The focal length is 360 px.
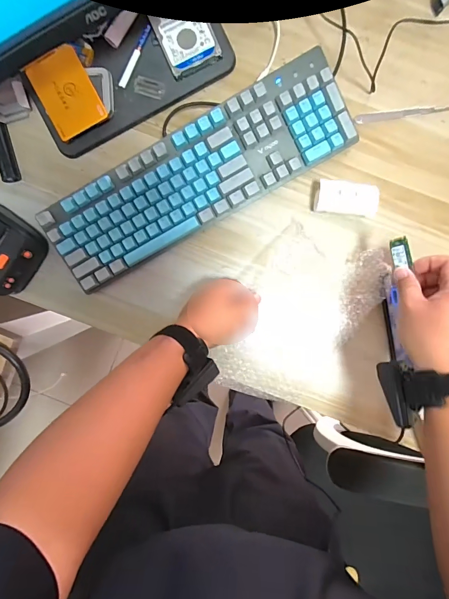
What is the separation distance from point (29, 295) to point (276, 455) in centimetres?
51.2

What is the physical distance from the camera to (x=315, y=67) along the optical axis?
1.495 ft

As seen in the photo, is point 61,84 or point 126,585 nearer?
point 126,585

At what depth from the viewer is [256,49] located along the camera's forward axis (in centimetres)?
47.8

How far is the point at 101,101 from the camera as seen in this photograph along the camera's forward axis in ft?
1.52

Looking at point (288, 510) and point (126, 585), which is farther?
point (288, 510)

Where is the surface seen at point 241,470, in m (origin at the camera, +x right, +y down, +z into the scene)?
(0.027, 0.273, 0.571)

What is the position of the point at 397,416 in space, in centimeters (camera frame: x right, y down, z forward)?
(18.9, 12.8, 39.2)

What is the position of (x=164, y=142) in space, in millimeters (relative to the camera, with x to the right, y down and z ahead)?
(-79, -204, 466)

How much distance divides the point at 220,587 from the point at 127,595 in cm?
7.5

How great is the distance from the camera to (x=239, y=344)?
0.50m

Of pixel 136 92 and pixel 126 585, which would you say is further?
pixel 136 92

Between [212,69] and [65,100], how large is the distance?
7.72 inches

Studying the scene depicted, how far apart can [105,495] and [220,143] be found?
0.41m

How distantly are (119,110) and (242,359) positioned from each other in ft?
1.25

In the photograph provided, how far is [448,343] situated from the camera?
0.35 m

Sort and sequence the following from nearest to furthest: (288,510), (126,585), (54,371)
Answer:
(126,585)
(288,510)
(54,371)

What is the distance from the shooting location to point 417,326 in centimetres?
36.8

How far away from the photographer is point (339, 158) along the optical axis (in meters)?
0.50

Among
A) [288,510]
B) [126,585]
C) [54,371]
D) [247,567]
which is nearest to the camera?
[126,585]

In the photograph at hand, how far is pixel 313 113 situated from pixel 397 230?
19.5 centimetres

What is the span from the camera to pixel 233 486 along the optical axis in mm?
523

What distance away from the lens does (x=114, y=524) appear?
16.55 inches
